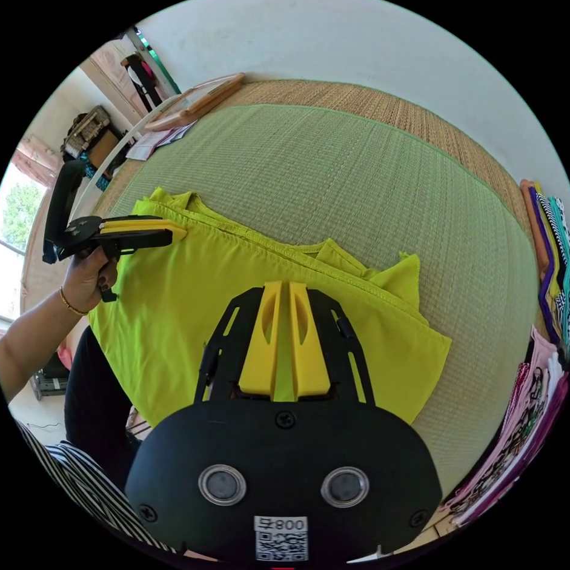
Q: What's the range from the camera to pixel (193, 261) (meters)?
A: It's about 0.223 meters away.
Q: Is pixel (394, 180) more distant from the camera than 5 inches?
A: Yep
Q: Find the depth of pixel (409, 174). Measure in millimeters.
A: It's about 206 millimeters away.
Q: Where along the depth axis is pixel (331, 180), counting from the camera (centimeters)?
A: Estimated at 22.6 centimeters.
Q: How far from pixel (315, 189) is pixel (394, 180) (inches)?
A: Somewhere around 5.3 inches.
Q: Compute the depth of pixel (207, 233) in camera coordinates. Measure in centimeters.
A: I'd say 22.7 centimeters.
